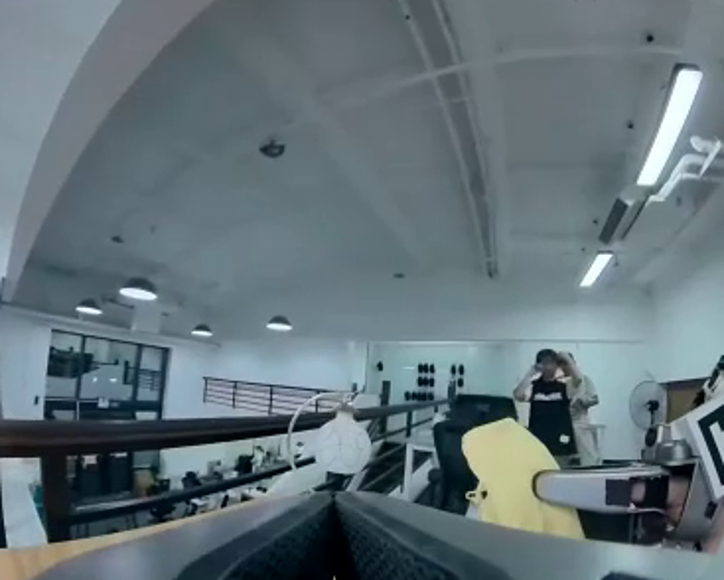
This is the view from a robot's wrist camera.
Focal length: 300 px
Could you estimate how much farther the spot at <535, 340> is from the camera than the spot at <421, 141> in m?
2.08 m.

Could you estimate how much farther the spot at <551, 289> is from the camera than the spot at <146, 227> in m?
0.97 m.

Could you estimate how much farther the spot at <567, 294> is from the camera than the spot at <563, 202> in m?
1.63 m.

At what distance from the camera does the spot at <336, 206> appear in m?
4.02 m.

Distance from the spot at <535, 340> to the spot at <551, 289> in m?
0.99 m.

